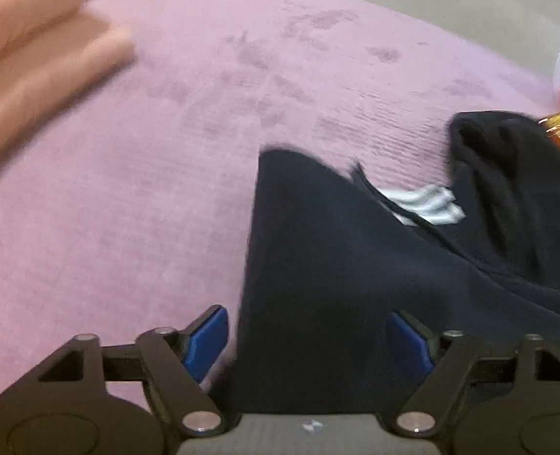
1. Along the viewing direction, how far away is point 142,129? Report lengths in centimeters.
31.8 cm
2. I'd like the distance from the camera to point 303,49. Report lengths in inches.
20.2 in
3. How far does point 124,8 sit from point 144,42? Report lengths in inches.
7.5 in
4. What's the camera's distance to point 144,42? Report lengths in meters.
0.446 m
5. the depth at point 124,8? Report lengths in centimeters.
53.9 cm
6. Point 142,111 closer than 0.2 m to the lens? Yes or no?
no
